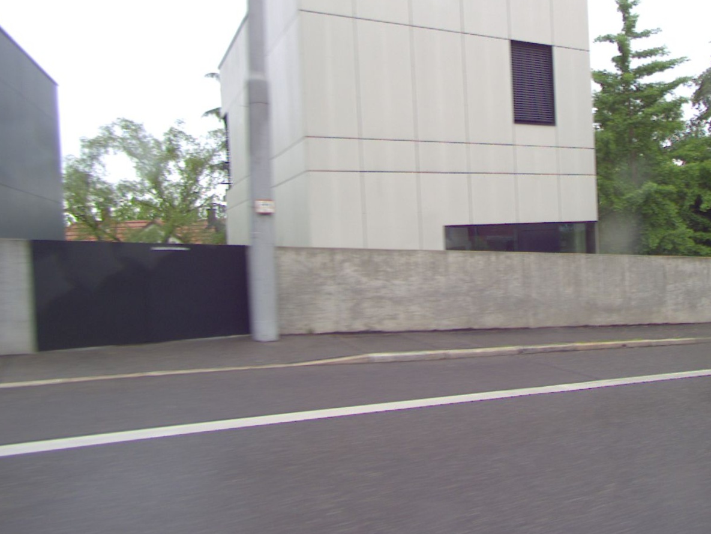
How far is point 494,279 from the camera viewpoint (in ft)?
35.0

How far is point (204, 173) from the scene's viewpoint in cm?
2905

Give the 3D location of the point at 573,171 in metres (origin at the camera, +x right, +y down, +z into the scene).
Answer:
(5.15, -2.16, 13.35)

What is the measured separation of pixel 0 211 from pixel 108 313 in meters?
6.20

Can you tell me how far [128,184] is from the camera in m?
25.8

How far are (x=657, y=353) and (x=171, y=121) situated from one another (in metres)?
24.6

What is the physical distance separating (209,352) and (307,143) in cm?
466

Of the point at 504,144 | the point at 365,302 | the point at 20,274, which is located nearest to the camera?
the point at 20,274

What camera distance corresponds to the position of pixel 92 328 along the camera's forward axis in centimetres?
831

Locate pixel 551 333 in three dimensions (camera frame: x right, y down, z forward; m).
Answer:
(3.43, 1.11, 10.02)

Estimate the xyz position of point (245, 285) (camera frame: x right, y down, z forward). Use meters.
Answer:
(-1.61, 0.26, 9.10)

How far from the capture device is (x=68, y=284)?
8.26 metres

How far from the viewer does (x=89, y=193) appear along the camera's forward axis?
80.8 feet

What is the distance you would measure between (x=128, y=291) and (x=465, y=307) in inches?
214

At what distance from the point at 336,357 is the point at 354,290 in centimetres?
208

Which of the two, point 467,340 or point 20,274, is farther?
point 467,340

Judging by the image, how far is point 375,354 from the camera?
8052 millimetres

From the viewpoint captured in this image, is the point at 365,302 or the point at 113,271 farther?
the point at 365,302

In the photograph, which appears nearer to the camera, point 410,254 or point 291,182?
point 410,254

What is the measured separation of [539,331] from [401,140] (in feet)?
15.1

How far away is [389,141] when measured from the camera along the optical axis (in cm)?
1172

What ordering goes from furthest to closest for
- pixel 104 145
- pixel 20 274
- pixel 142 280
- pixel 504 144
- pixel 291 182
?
1. pixel 104 145
2. pixel 504 144
3. pixel 291 182
4. pixel 142 280
5. pixel 20 274

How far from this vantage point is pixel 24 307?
26.4 feet
